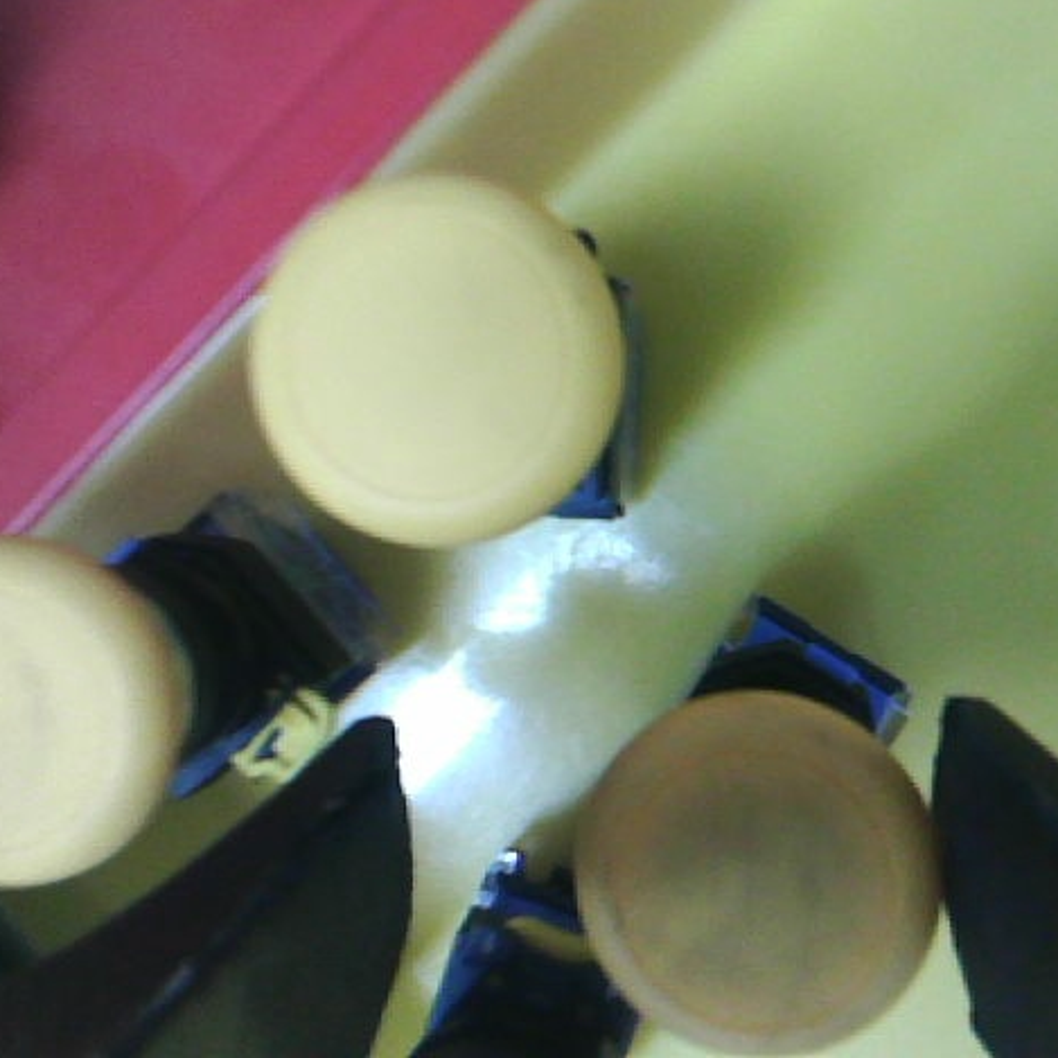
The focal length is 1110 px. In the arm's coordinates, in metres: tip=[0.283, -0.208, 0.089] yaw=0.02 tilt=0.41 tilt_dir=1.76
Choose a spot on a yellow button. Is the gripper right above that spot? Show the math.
Yellow button: pixel (436, 357)
Spot straight below the gripper: (692, 795)
Offset right in the image: about -0.024 m
Offset up in the image: about 0.046 m
Image right, in the arm's axes = (cos(yaw), sin(yaw)) = (cos(0.02), sin(0.02)) = (1.000, 0.020)
Image up, in the arm's axes = (-sin(yaw), cos(yaw)) = (-0.020, 1.000)
Move = offset right * image right + offset up * image up = -0.024 * (1.000, 0.020) + 0.046 * (-0.020, 1.000) = (-0.025, 0.046) m
New position = tip + move = (0.283, -0.208) + (-0.025, 0.046) = (0.258, -0.162) m
Distance to move = sqrt((-0.025)^2 + 0.046^2) = 0.052 m
Lined up (within 0.02 m)? 0.052 >= 0.02, so no
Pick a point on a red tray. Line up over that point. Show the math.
Red tray: pixel (156, 122)
Spot straight below the gripper: (692, 795)
Offset right in the image: about -0.094 m
Offset up in the image: about 0.101 m
Image right, in the arm's axes = (cos(yaw), sin(yaw)) = (cos(0.02), sin(0.02)) = (1.000, 0.020)
Image up, in the arm's axes = (-sin(yaw), cos(yaw)) = (-0.020, 1.000)
Move = offset right * image right + offset up * image up = -0.094 * (1.000, 0.020) + 0.101 * (-0.020, 1.000) = (-0.096, 0.099) m
New position = tip + move = (0.283, -0.208) + (-0.096, 0.099) = (0.187, -0.109) m
Distance to move = sqrt((-0.096)^2 + 0.099^2) = 0.138 m
Lined up before moving (within 0.02 m)? 0.138 >= 0.02, so no
